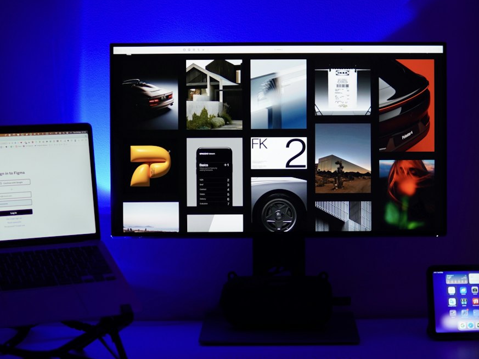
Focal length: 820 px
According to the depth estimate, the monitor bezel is 1.46 m from the camera.
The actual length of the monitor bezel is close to 0.60 m.
